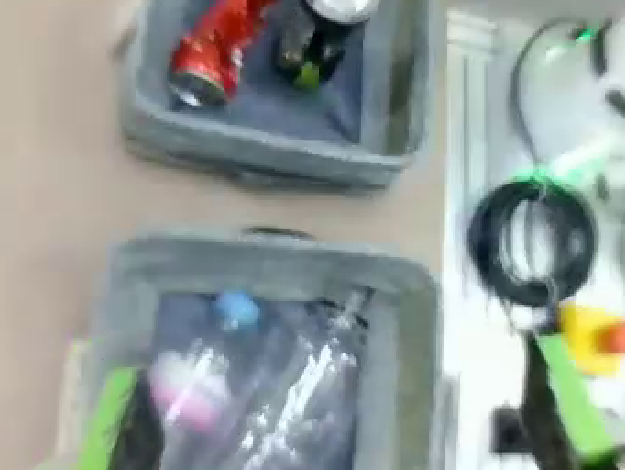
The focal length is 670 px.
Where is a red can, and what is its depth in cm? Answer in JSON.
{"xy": [224, 35], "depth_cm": 51.1}
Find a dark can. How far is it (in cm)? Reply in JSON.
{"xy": [328, 10], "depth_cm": 44.3}
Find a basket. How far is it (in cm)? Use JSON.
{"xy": [277, 156], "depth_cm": 47.6}
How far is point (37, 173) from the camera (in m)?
0.49
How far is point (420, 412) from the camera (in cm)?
43.2
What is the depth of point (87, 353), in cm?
41.2
